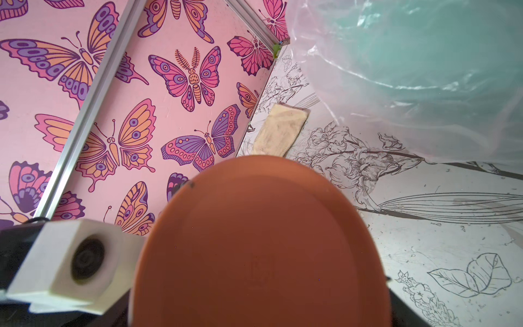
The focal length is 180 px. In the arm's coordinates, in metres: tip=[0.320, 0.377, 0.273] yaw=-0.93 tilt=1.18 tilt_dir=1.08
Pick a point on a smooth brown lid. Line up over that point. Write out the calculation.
Smooth brown lid: at (258, 252)
Going straight down, the gripper lands at: (395, 274)
Gap right in the image ≈ 0.027 m, after correcting for the viewing angle (in raw pixels, the point is left of the landing spot)
Gap up in the image ≈ 0.002 m
Image right, in the arm's axes = (cos(yaw), sin(yaw)) = (cos(-0.93), sin(-0.93)) = (0.598, -0.802)
Image up, in the arm's axes = (-sin(yaw), cos(yaw)) = (0.802, 0.598)
Move = gap right * image right + gap up * image up = 0.027 * (0.598, -0.802) + 0.002 * (0.802, 0.598) = (0.018, -0.020) m
New position = tip + move = (0.320, 0.377) + (0.018, -0.020) = (0.338, 0.357) m
Distance to move = sqrt(0.018^2 + (-0.020)^2) = 0.027 m
Lined up before moving (within 0.02 m)? 0.027 >= 0.02, so no
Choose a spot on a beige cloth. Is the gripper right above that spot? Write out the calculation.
Beige cloth: at (286, 119)
Going straight down, the gripper lands at: (395, 274)
Gap right in the image ≈ -0.138 m
Gap up in the image ≈ 0.331 m
Image right, in the arm's axes = (cos(yaw), sin(yaw)) = (cos(-0.93), sin(-0.93)) = (0.598, -0.802)
Image up, in the arm's axes = (-sin(yaw), cos(yaw)) = (0.802, 0.598)
Move = gap right * image right + gap up * image up = -0.138 * (0.598, -0.802) + 0.331 * (0.802, 0.598) = (0.183, 0.309) m
New position = tip + move = (0.320, 0.377) + (0.183, 0.309) = (0.503, 0.686) m
Distance to move = sqrt(0.183^2 + 0.309^2) = 0.359 m
Lined up (within 0.02 m)? 0.359 >= 0.02, so no
